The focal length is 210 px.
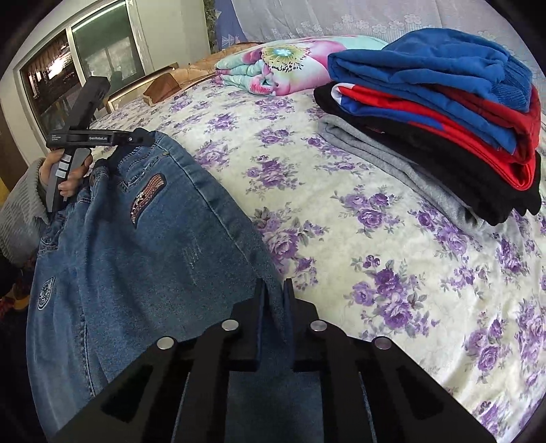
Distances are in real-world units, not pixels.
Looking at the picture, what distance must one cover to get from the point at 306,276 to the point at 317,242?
0.094 feet

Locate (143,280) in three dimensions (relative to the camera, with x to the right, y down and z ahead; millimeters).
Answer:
(-103, 38, 140)

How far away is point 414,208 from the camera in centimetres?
15.4

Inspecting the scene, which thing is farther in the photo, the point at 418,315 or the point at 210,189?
the point at 210,189

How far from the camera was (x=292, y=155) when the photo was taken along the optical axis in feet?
0.74

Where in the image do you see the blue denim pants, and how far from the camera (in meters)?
(143,245), 0.164 meters

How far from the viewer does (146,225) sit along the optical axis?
17.5 cm

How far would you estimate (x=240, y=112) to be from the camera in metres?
0.30

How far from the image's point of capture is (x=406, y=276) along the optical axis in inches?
4.78

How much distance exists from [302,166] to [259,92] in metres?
0.25

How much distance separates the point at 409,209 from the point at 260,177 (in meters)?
0.15

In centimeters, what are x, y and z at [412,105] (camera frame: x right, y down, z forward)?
(12.2, -11.2, 13.1)

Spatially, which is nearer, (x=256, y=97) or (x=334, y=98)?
(x=334, y=98)

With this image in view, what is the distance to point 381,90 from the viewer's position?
0.479 ft

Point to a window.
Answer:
[78, 65]

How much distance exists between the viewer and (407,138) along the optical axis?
0.500ft

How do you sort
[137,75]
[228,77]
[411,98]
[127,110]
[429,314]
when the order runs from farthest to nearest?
[137,75], [127,110], [228,77], [411,98], [429,314]

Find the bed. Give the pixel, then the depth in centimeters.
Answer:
(358,239), 14.6 centimeters

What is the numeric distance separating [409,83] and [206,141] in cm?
25.9

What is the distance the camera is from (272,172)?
212 millimetres
